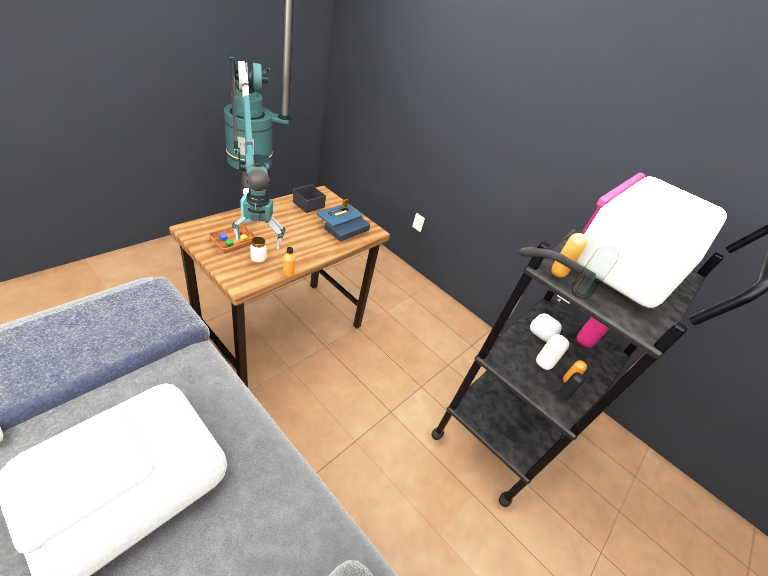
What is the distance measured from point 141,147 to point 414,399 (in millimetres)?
2355

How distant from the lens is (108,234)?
8.998 ft

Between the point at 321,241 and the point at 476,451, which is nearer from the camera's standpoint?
the point at 321,241

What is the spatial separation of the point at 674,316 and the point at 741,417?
1240 millimetres

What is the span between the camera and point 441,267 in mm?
3150

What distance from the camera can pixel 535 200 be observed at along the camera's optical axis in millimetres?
2416

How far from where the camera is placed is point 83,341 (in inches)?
55.70

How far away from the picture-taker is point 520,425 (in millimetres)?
2052

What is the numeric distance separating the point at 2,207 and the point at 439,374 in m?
2.717

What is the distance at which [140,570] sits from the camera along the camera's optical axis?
1.015 m

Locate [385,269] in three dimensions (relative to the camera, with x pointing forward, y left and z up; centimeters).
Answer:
(328.6, -1.2, 15.2)

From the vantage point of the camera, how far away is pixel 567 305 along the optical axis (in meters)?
2.524

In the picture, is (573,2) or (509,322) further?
(509,322)

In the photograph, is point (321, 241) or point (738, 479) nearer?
point (321, 241)

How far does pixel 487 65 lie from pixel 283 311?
1981 mm

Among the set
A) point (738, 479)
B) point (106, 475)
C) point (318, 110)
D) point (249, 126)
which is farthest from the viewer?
point (318, 110)

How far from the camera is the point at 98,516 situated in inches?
38.02

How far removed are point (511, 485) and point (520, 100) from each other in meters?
2.120

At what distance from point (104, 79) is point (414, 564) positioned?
296.4 centimetres

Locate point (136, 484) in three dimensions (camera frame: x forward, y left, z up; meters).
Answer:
(1.028, 0.636, -0.505)

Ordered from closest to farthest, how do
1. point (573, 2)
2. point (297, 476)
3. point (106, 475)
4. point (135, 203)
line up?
point (106, 475) < point (297, 476) < point (573, 2) < point (135, 203)

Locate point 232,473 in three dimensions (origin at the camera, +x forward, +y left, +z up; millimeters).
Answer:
(1228, 465, -570)

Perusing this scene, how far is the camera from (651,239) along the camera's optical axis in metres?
1.222
